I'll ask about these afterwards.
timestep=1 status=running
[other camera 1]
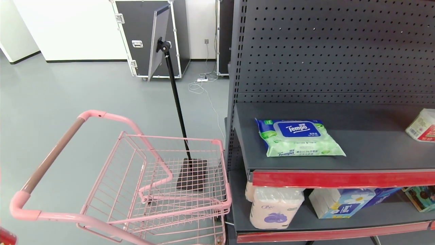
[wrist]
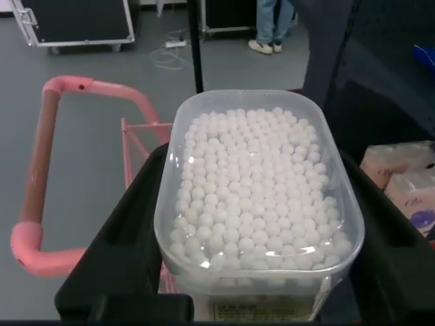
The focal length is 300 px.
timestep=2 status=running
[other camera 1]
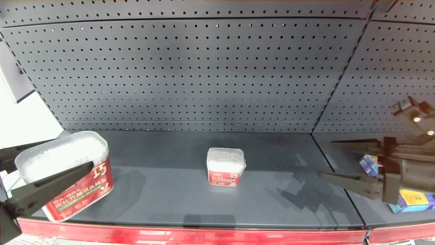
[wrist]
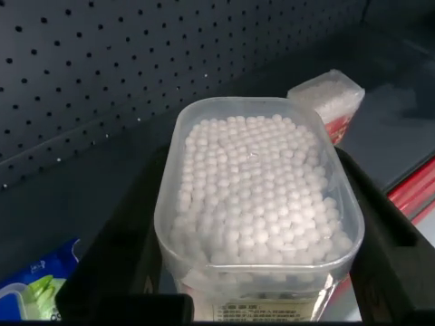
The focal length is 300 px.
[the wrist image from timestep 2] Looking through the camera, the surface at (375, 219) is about 0.3 feet away.
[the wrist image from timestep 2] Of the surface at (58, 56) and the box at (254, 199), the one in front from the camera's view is the box at (254, 199).
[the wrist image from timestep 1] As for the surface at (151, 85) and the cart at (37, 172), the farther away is the surface at (151, 85).
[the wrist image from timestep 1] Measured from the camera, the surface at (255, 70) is 7.4 feet away.
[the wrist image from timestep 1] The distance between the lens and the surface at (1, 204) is 4.8 feet.
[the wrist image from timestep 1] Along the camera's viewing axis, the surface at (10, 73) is 7.1 feet out.
